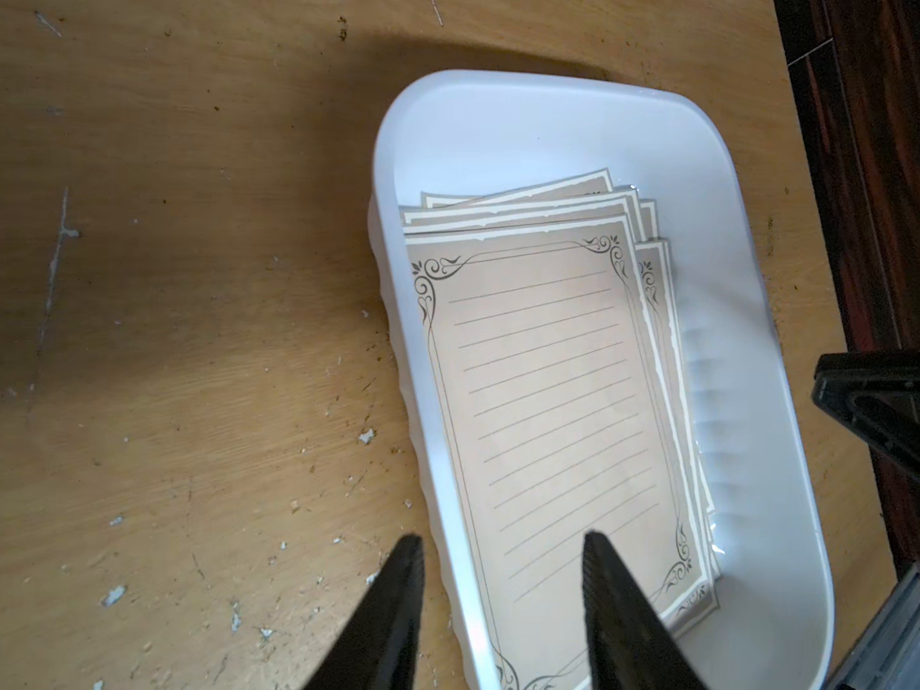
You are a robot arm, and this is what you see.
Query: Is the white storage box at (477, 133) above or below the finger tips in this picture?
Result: above
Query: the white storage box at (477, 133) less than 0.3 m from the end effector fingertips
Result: yes
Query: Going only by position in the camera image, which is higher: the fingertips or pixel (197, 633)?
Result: the fingertips
